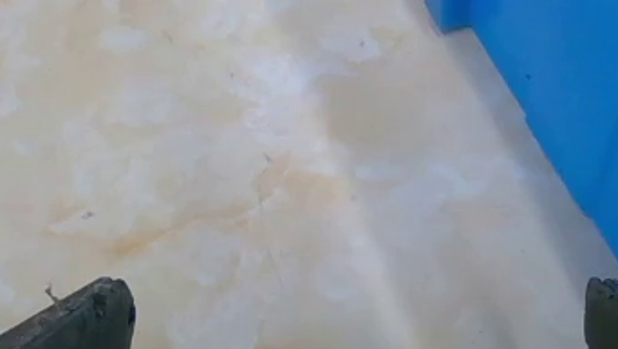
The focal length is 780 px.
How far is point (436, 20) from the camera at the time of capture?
27.0cm

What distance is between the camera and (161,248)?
0.774 feet

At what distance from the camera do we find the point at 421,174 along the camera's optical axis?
0.795 ft

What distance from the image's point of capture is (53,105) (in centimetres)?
27.1

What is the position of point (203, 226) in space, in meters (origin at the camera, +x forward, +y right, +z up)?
(0.239, -0.032, -0.016)

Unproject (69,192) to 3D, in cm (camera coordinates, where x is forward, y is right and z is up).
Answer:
(25.0, -7.5, -0.6)

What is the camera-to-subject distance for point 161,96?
26.9 cm

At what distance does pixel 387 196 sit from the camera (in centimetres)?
24.0

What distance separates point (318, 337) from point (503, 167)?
0.260 ft

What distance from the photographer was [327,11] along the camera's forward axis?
0.284 metres

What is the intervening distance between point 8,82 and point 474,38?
163 mm

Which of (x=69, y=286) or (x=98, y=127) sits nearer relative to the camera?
(x=69, y=286)

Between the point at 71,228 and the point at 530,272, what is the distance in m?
0.138

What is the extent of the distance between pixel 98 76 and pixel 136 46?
0.059 ft

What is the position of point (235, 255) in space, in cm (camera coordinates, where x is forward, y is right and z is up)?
(23.2, -2.1, -2.4)

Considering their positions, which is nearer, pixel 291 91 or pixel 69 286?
pixel 69 286

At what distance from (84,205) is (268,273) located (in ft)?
0.210

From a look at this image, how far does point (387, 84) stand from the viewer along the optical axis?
263mm

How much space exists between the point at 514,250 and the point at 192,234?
3.78 inches

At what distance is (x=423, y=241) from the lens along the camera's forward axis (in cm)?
22.9
